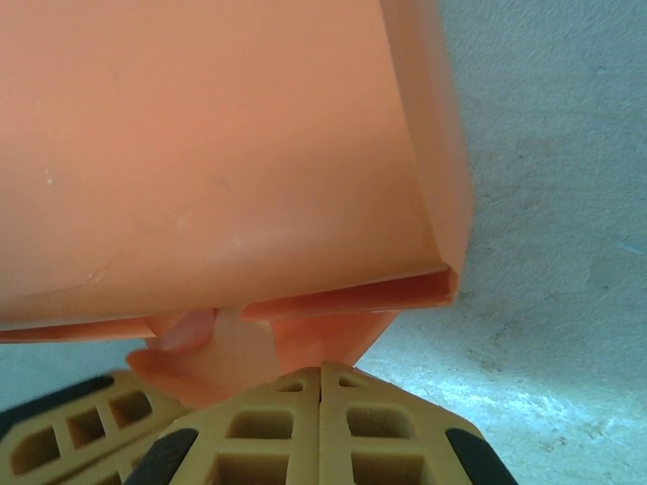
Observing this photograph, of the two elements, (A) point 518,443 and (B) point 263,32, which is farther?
(A) point 518,443

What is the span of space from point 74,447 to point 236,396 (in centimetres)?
6.3

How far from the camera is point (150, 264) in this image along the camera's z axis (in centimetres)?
7.6

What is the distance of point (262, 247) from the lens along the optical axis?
70mm

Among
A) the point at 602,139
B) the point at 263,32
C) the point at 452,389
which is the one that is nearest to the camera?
the point at 263,32

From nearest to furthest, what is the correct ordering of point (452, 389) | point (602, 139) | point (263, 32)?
point (263, 32), point (602, 139), point (452, 389)

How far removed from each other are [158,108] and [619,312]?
0.379ft

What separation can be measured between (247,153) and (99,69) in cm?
3.0

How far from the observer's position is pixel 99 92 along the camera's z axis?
0.069m

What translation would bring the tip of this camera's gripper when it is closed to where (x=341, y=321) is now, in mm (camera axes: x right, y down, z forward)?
(5, -11, 16)

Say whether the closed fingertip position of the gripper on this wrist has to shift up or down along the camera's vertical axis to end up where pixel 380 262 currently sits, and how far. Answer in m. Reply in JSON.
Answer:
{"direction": "up", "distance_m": 0.030}

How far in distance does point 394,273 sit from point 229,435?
38 millimetres

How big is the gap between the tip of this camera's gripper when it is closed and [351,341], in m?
0.017

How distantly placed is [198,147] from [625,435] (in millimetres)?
125

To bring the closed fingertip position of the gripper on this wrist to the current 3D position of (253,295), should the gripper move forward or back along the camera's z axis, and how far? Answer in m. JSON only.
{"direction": "back", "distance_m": 0.019}

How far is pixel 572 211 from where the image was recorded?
0.332 feet

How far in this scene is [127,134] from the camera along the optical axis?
0.228 feet

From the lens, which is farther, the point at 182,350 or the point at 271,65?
the point at 182,350

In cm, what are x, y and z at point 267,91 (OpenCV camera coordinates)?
(-0.8, -2.3, 6.3)

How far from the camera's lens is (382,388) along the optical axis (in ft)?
0.259

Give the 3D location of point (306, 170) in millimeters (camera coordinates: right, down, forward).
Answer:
(-2, -11, 64)

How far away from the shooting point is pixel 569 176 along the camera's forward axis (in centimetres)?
10.1

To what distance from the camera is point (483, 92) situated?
4.18 inches

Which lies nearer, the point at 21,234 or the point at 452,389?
the point at 21,234

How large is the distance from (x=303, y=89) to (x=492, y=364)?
0.094 metres

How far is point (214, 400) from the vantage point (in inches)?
4.79

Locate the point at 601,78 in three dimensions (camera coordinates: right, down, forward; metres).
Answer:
(0.068, -0.039, 0.096)
